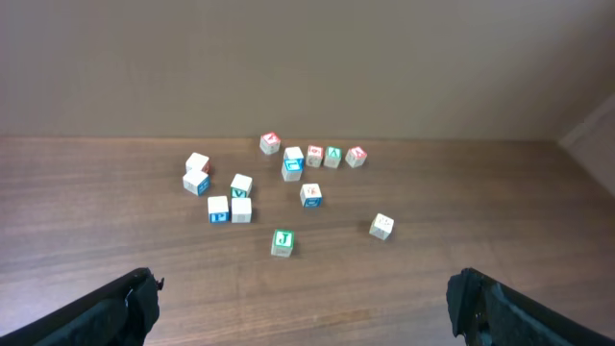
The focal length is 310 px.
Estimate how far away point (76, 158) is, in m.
0.531
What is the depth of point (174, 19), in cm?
45.1
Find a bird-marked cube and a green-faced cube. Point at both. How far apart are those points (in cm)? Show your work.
Bird-marked cube: at (282, 241), depth ≈ 47.8 cm
Green-faced cube: at (333, 152), depth ≈ 63.5 cm
Difference in the image plane ≈ 17.3 cm
Depth difference = 63.5 - 47.8 = 15.7 cm
Straight-line distance = √(difference in the image plane² + depth difference²) = √(17.3² + 15.7²) = 23.4 cm
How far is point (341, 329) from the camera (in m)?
0.439
